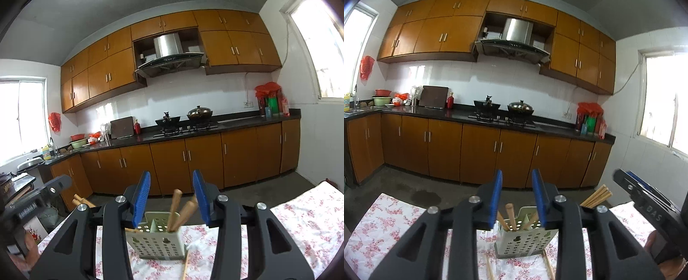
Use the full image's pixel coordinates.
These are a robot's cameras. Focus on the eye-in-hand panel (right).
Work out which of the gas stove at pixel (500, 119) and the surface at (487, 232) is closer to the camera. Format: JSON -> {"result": "surface at (487, 232)"}
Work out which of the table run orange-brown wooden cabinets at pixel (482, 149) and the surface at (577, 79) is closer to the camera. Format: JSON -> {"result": "table run orange-brown wooden cabinets at pixel (482, 149)"}
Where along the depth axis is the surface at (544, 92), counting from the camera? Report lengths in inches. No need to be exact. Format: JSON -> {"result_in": 73}
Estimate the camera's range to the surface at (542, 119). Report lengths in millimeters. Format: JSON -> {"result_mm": 1936}
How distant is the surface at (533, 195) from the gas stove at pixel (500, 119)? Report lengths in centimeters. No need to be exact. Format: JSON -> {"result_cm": 93}
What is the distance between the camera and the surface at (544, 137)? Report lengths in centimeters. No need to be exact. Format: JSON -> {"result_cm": 142}
